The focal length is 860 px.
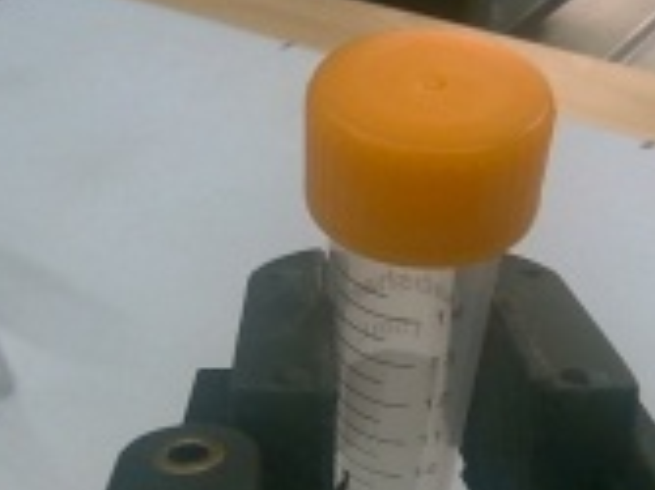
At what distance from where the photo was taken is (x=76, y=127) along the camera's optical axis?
41.9cm

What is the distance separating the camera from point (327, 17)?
21.44 inches

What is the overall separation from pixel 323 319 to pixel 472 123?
0.027 m

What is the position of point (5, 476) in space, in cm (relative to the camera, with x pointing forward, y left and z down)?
(25.6, 9.8, 7.1)

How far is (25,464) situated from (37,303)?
7.7cm

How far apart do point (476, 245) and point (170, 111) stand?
1.235 ft

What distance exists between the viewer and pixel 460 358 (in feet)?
0.251

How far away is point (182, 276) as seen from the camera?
0.326 metres

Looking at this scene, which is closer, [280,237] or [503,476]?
[503,476]

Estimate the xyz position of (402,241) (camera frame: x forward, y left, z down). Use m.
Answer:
(0.065, -0.006, 0.000)

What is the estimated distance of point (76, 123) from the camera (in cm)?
42.3

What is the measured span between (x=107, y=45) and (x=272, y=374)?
44.7 cm

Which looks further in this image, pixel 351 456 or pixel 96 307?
pixel 96 307

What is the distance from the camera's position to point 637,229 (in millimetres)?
330

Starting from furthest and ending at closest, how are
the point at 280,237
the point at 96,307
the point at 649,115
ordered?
the point at 649,115
the point at 280,237
the point at 96,307

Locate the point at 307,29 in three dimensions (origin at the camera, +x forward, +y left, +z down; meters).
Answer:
(0.533, 0.012, -0.129)

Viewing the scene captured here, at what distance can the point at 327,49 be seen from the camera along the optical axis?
511 mm

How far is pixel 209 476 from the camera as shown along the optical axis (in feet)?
0.215

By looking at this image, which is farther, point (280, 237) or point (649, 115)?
point (649, 115)

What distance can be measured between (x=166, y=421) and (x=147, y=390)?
16 millimetres

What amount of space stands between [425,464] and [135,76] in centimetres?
40.3

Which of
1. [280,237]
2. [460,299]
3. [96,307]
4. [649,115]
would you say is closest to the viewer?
[460,299]

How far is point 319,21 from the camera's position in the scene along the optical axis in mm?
542
